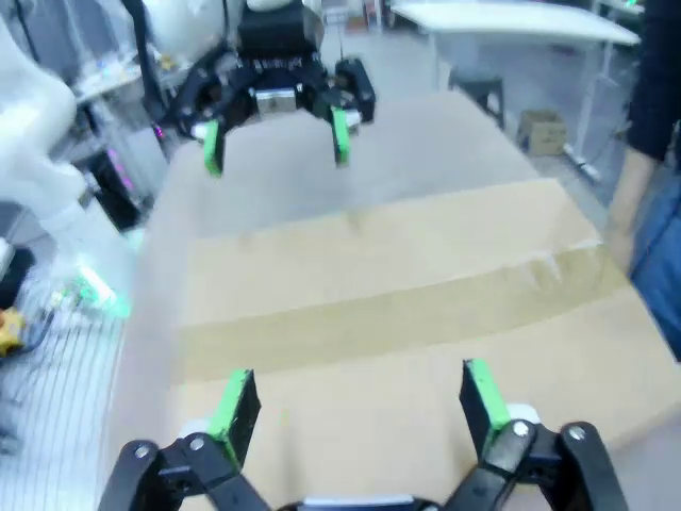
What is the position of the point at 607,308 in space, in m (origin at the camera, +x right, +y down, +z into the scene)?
(0.189, 0.032, 0.228)

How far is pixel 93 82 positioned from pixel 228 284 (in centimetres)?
210.8

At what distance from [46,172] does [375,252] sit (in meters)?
0.51

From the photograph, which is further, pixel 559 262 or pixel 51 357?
pixel 51 357

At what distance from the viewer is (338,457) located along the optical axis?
0.20 metres

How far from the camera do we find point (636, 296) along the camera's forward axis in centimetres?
22.8

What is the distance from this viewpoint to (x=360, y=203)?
1.634 ft

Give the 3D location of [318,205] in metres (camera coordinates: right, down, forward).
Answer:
(-0.029, -0.074, 0.504)

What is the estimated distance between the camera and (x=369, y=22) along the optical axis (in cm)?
418.0

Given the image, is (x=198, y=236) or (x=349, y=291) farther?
(x=198, y=236)

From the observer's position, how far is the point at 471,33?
1.22 metres

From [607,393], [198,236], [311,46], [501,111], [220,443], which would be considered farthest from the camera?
[501,111]

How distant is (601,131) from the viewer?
81.85 inches

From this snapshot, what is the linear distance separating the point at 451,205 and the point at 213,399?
0.24 meters

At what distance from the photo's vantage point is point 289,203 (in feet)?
1.70

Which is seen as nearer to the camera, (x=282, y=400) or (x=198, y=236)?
(x=282, y=400)

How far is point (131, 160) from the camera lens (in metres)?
1.90

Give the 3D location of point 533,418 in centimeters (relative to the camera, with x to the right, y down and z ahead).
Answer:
(5.6, 4.5, 9.6)

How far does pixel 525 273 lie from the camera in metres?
0.26

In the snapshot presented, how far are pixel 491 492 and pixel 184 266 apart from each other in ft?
1.50

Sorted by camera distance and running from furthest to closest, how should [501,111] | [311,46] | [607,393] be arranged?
[501,111], [311,46], [607,393]

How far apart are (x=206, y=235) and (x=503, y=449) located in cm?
47.6

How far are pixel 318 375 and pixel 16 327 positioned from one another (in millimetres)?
736
